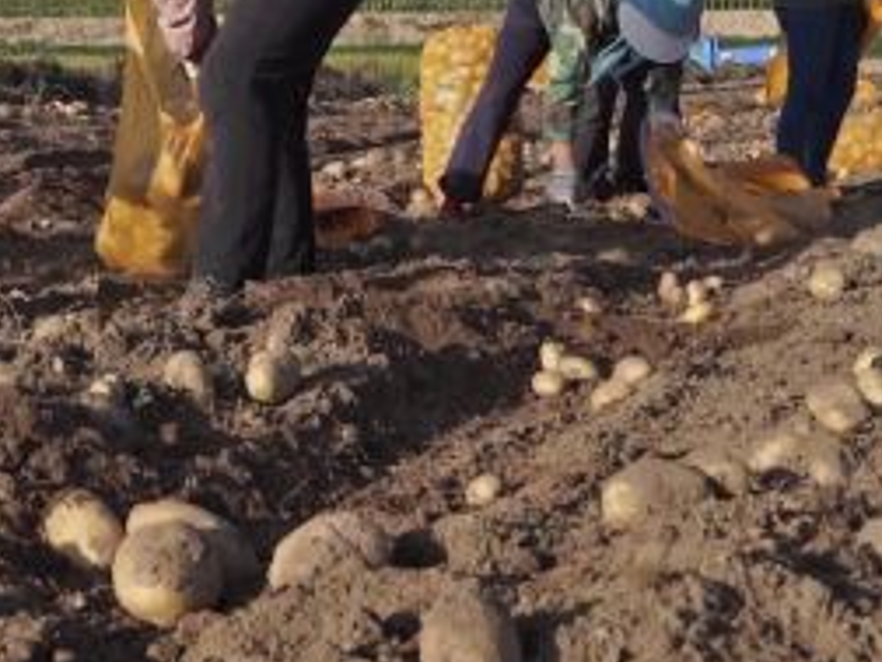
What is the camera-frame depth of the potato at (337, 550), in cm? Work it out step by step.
Edges: (266, 574), (392, 539)
Physical span parallel to the image plane ≈ 16.5 cm
Apparent span = sqrt((392 - 266)^2 + (574 - 539)^2) = 131 px
Focal length ≈ 1780 px
Depth = focal length * physical span / apparent span = 1780 * 16.5 / 131 = 224.2 cm
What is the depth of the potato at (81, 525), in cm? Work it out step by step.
Edges: (47, 506), (117, 549)
Physical span parallel to the image plane ≈ 11.0 cm
Apparent span = sqrt((117 - 47)^2 + (549 - 506)^2) = 82 px
Depth = focal length * physical span / apparent span = 1780 * 11.0 / 82 = 238.8 cm
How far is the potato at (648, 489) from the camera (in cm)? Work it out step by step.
Edges: (599, 513), (707, 479)
Physical span parallel to the image plane ≈ 15.7 cm
Apparent span = sqrt((707 - 599)^2 + (513 - 479)^2) = 113 px
Depth = focal length * physical span / apparent span = 1780 * 15.7 / 113 = 247.3 cm
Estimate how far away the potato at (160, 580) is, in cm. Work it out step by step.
Edges: (109, 573), (226, 573)
Physical span parallel to the image plane ≈ 14.3 cm
Apparent span = 226 - 109 = 117 px
Depth = focal length * physical span / apparent span = 1780 * 14.3 / 117 = 217.6 cm
